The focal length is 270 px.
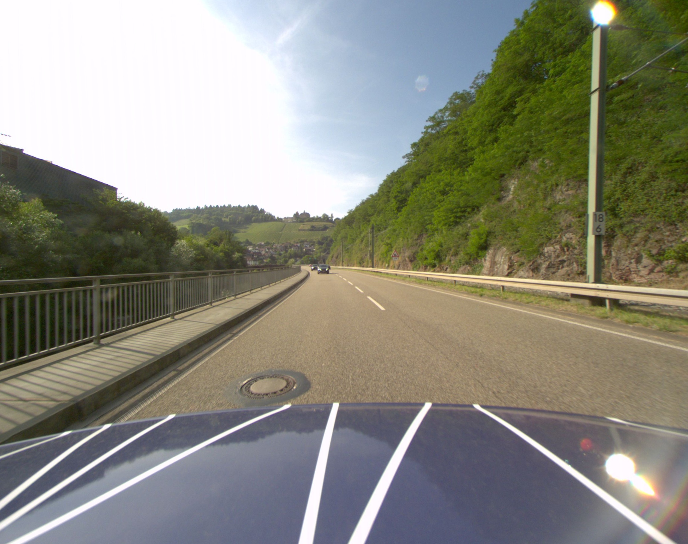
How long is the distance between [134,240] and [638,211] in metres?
41.6

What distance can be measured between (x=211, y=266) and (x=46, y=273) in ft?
149

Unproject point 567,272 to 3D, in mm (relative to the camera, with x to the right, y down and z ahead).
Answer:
(12493, 9, 15634)

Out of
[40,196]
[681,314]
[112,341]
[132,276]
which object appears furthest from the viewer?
[40,196]

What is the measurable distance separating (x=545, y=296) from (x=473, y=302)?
2.02 metres

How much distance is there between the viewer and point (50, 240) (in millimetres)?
19517

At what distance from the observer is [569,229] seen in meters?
16.0

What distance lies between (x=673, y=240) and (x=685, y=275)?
1419mm

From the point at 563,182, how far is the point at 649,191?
538 centimetres

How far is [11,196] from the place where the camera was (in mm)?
15470

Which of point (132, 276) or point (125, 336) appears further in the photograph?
point (132, 276)

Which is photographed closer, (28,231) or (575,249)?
(575,249)

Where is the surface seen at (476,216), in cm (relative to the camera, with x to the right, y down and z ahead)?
(1483, -617, 3087)

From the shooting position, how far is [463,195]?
32450mm

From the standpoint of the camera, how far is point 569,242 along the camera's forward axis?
52.0ft

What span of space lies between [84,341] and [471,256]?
97.2 ft

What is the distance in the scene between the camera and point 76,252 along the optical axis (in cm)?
2416

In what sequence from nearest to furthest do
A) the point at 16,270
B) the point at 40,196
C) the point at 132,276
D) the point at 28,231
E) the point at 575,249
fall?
the point at 575,249
the point at 16,270
the point at 28,231
the point at 132,276
the point at 40,196

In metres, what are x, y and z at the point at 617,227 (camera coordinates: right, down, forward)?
(13.07, -2.13, 13.37)

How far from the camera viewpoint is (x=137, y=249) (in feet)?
101

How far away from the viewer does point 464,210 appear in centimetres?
3357

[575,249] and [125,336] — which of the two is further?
[575,249]

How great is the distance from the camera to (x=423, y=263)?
40578 mm
